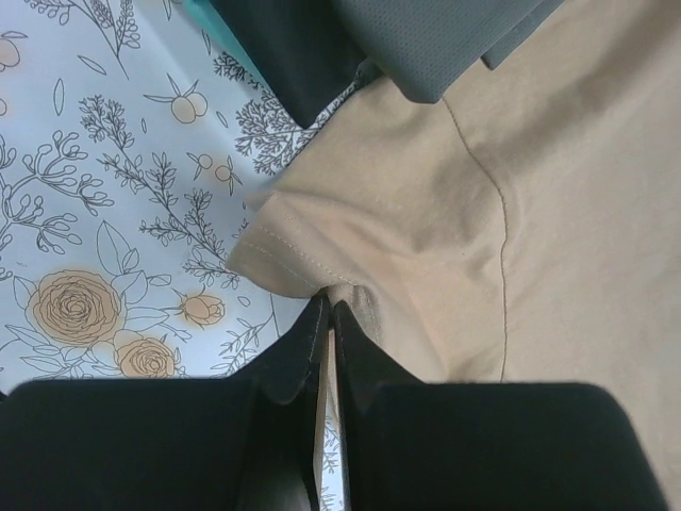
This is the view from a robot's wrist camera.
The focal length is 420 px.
In camera coordinates, the spot at pixel <578, 262> has a depth of 24.2 cm.
The depth offset of the spot at pixel <529, 250> relative to the spot at pixel <209, 225> is 4.0 cm.
The z-distance from the camera to the spot at pixel <566, 166> is 21.1 cm.
In this image, the depth of the spot at pixel <309, 19> is roughly 13.6 cm.
